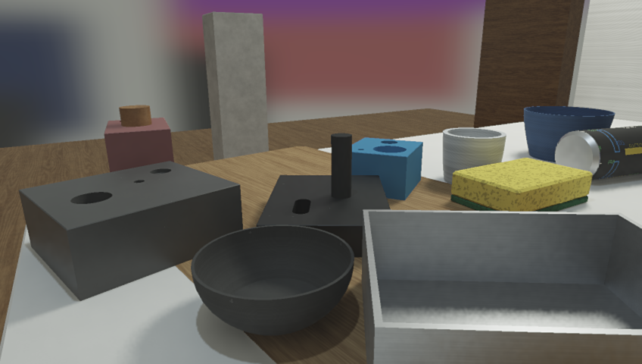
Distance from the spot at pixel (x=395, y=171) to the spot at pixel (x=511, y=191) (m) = 0.10
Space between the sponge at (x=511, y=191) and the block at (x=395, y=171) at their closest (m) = 0.04
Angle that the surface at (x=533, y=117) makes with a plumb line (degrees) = 7
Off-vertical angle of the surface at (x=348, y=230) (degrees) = 0
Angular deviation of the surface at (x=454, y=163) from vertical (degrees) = 6
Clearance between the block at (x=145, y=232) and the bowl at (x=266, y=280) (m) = 0.04
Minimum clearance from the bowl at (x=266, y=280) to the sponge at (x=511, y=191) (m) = 0.17
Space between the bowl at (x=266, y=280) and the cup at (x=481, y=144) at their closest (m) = 0.23
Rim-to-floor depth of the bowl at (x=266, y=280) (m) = 0.03
